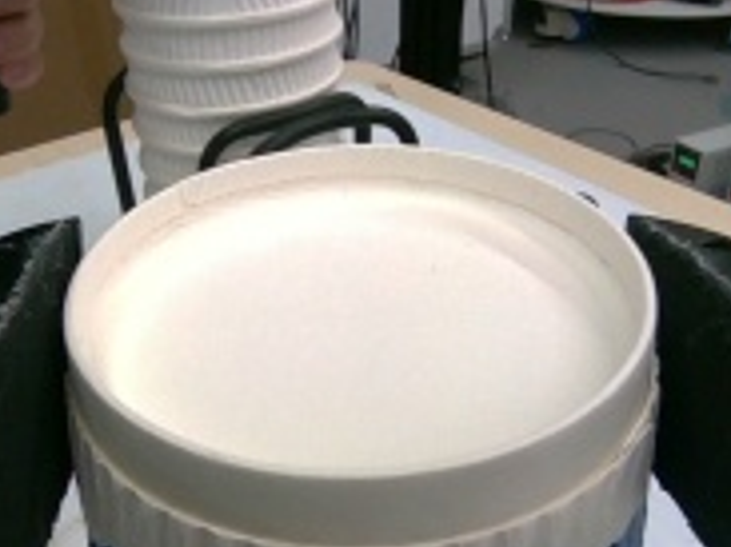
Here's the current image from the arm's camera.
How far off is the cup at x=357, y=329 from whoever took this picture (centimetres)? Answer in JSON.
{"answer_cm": 9.1}
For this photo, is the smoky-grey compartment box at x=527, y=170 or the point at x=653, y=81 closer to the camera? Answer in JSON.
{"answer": null}
